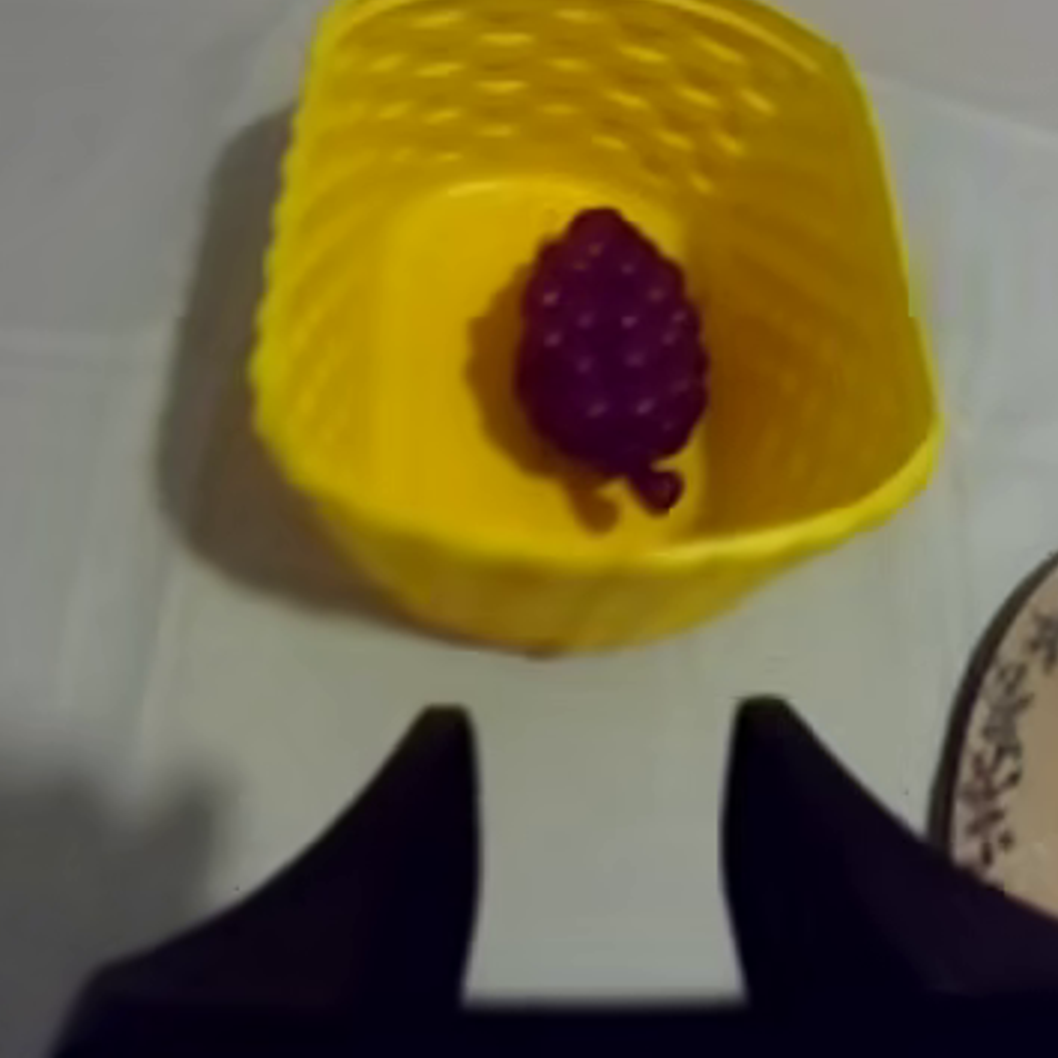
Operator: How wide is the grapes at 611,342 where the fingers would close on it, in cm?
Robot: 6.9
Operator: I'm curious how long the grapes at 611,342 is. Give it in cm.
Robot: 9.9
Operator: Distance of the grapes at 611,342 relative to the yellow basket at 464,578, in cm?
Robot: 12.8
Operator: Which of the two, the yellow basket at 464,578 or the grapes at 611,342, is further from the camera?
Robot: grapes
